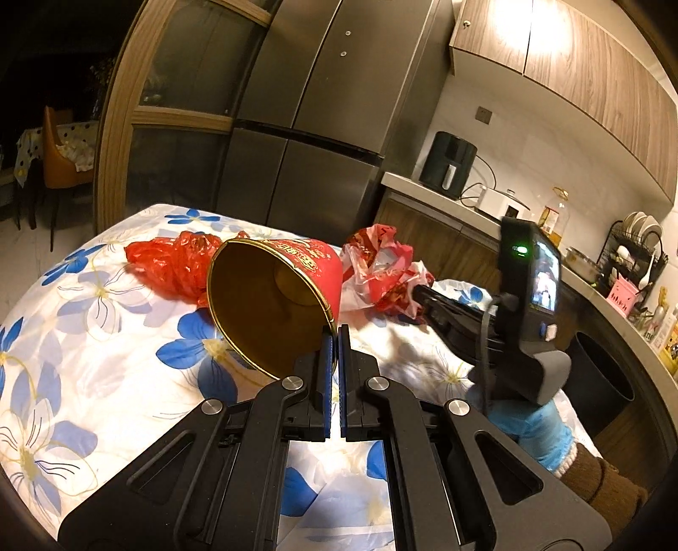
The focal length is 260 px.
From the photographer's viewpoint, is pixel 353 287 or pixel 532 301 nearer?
pixel 532 301

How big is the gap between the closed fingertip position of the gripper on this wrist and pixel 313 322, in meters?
0.042

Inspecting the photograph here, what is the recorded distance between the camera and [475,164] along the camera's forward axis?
1193mm

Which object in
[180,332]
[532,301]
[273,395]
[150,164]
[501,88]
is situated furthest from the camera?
[501,88]

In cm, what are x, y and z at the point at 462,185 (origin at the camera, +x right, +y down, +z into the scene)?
(61.4, -40.9, 110.5)

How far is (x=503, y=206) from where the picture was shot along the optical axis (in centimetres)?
93.9

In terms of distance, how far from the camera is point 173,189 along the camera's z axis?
0.990m

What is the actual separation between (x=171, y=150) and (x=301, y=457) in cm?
118.6

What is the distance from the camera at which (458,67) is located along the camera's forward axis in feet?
3.115

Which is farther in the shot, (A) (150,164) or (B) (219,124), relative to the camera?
(B) (219,124)

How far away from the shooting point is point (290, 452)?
5.31 inches

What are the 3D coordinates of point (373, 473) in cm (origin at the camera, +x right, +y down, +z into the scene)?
(2.7, 14.3, 13.8)

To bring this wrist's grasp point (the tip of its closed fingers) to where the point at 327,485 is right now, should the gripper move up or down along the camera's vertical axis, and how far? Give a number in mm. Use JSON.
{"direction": "down", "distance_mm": 101}

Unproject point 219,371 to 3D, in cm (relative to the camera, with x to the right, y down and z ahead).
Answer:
(-8.8, 7.7, 17.1)

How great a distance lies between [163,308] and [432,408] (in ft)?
0.753

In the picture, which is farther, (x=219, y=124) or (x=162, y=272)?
(x=219, y=124)

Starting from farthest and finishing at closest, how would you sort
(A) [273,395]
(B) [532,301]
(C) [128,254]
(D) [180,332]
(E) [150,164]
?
(E) [150,164]
(C) [128,254]
(D) [180,332]
(B) [532,301]
(A) [273,395]

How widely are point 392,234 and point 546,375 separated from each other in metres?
0.241

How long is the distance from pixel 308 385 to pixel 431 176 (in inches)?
47.94

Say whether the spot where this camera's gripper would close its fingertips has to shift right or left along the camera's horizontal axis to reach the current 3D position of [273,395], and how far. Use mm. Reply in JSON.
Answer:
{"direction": "left", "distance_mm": 20}

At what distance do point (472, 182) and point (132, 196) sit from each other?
5.428ft

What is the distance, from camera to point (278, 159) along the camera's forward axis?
939 millimetres

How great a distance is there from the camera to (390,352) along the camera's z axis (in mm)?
265

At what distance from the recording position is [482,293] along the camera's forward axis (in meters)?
0.537

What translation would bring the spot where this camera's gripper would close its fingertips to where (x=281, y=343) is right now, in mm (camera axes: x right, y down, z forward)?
(-34, 12, 26)

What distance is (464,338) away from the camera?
14.9 cm

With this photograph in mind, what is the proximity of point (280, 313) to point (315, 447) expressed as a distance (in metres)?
0.098
